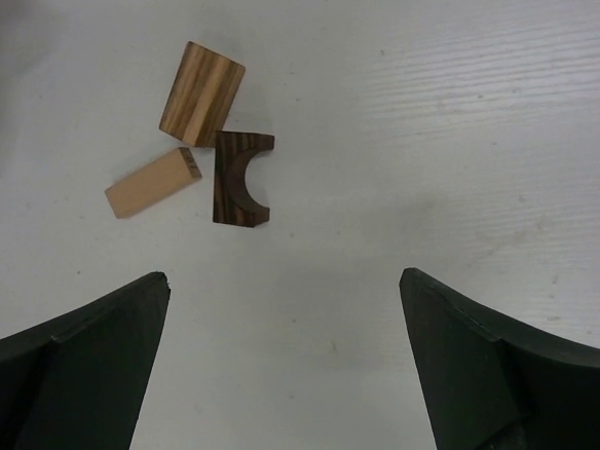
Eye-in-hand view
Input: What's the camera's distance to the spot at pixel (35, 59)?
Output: 31.9 centimetres
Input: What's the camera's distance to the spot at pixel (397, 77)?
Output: 24.8 centimetres
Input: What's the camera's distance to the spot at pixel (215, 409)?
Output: 32.7 centimetres
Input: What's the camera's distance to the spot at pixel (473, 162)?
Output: 24.4 centimetres
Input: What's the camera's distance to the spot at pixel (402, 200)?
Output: 25.9 centimetres
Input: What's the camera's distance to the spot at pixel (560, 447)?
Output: 6.3 centimetres
